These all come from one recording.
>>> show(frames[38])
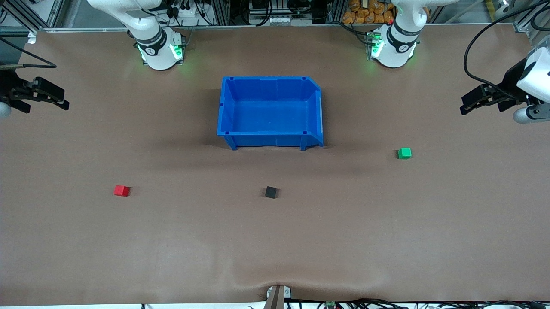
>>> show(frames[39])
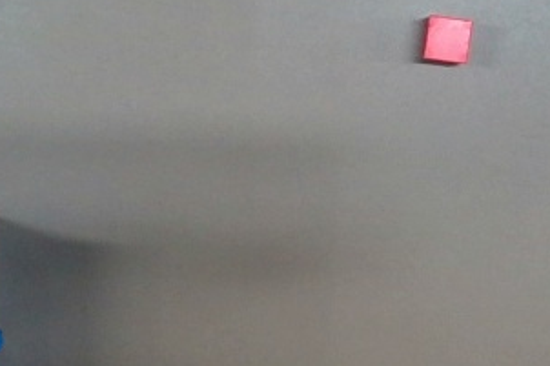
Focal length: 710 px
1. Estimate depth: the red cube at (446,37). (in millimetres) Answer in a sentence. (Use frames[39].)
The z-distance from the camera to the red cube at (446,37) is 564 millimetres.
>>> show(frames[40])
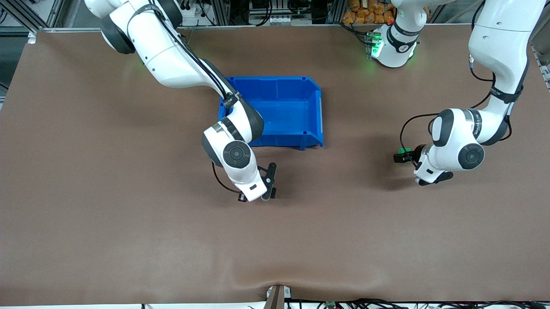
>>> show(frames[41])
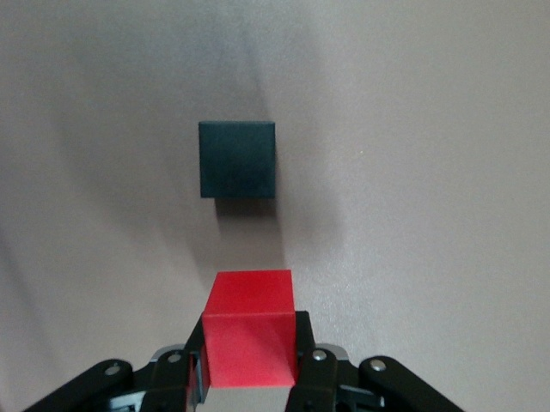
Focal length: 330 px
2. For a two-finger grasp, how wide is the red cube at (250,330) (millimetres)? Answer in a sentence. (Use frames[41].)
A grasp on the red cube at (250,330) requires a jaw opening of about 35 millimetres.
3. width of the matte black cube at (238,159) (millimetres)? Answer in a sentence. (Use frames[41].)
The physical width of the matte black cube at (238,159) comes out to 34 millimetres.
